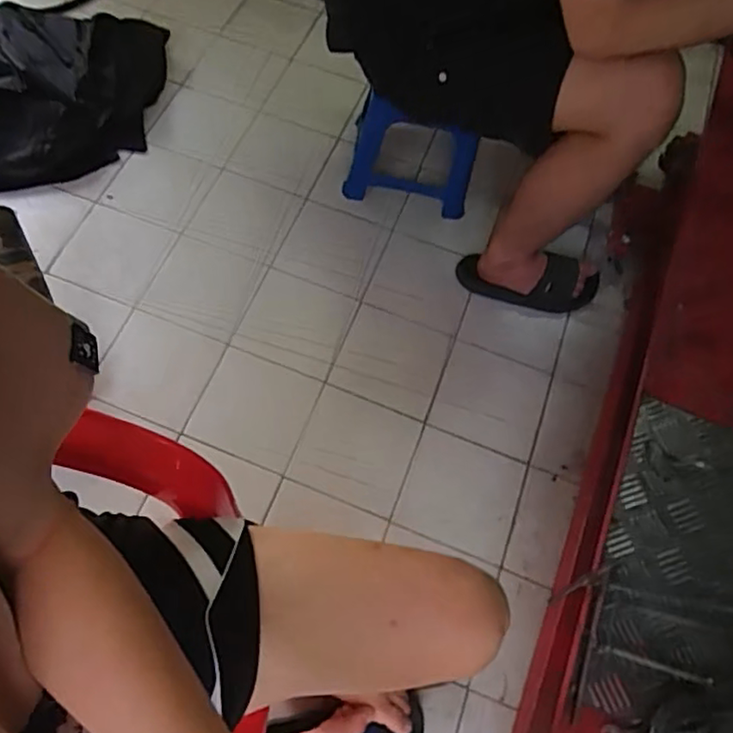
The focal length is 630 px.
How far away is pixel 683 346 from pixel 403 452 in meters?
0.47

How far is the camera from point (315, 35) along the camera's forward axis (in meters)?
1.62

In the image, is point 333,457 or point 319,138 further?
point 319,138

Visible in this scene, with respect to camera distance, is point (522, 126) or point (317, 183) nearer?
point (522, 126)

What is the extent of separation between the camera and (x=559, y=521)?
1125 mm

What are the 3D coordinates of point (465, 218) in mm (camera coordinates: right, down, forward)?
(203, -311, 1399)

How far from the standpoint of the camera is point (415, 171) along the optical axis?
1405 millimetres

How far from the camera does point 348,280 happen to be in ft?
4.25

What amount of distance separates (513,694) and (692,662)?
0.35 meters

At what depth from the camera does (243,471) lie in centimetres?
107.9

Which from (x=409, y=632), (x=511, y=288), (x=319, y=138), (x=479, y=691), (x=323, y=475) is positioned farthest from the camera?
(x=319, y=138)

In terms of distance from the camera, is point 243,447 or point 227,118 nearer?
point 243,447

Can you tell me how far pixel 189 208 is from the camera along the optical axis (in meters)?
1.35

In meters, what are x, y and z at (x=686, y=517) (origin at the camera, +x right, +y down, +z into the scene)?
(0.385, 0.187, 0.809)

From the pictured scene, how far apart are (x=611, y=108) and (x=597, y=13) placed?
0.14 metres

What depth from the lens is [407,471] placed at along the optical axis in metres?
1.13

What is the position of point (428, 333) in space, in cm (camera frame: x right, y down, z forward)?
(11.2, -6.2, 125.9)

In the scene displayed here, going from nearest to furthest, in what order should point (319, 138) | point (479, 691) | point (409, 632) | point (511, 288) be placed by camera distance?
1. point (409, 632)
2. point (479, 691)
3. point (511, 288)
4. point (319, 138)

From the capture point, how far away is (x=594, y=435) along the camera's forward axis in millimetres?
1232

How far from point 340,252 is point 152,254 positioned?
15.48 inches

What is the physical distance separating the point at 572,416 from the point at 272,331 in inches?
23.22

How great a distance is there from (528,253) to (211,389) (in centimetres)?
65.2

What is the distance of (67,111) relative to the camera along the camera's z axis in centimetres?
133.2
